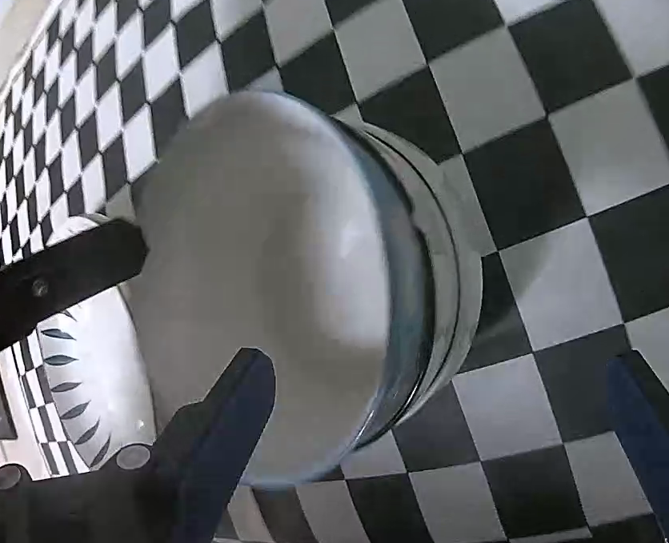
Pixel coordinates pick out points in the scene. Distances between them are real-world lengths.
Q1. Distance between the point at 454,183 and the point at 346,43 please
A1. ~8.6 cm.

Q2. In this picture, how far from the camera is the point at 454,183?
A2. ~19.9 cm.

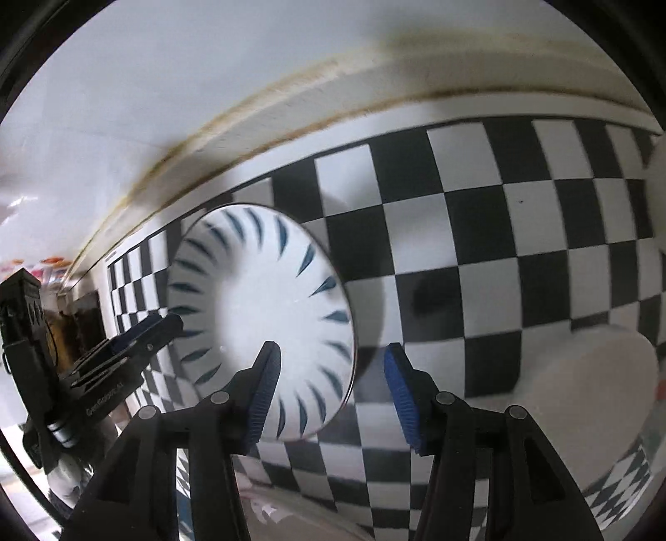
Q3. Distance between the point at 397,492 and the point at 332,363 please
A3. ~13.7 cm.

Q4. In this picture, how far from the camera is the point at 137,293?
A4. ~26.8 cm.

